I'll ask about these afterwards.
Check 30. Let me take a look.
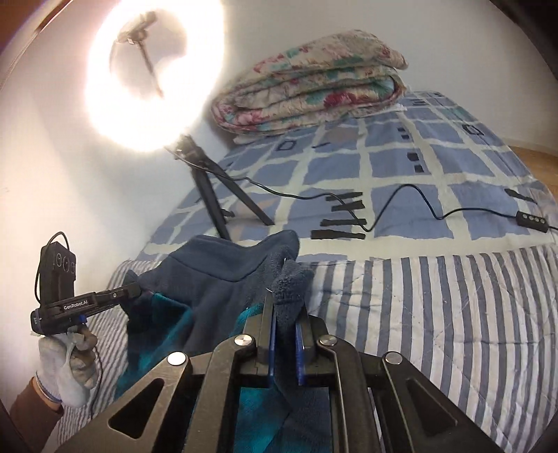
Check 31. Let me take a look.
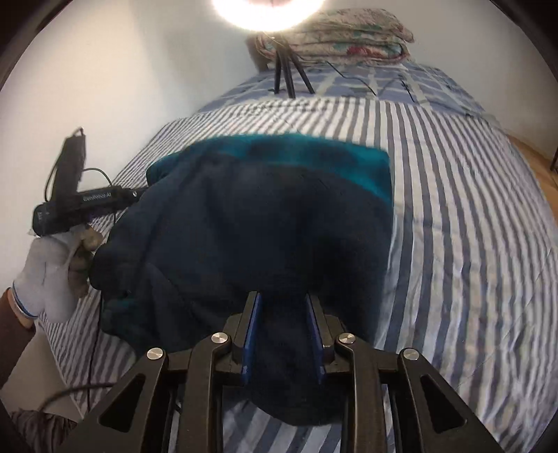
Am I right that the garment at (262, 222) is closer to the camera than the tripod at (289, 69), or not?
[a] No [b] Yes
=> [b]
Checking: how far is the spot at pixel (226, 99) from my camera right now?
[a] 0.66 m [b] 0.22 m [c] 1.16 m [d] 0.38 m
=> [a]
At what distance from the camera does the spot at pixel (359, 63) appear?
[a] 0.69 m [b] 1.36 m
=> [a]
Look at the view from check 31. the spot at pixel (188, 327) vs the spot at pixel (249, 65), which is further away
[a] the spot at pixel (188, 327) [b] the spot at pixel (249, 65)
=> [b]
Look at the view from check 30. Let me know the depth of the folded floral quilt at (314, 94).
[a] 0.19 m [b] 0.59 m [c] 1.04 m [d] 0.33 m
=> [b]
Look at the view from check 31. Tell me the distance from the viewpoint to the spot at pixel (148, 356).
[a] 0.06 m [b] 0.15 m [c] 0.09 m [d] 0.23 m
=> [a]
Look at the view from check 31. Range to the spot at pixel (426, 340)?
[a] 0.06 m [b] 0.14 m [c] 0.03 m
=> [b]
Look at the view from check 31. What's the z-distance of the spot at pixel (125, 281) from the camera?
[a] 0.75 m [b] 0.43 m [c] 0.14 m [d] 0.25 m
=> [c]
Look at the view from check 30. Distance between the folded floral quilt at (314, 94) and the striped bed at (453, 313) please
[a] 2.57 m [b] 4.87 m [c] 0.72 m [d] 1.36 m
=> [c]
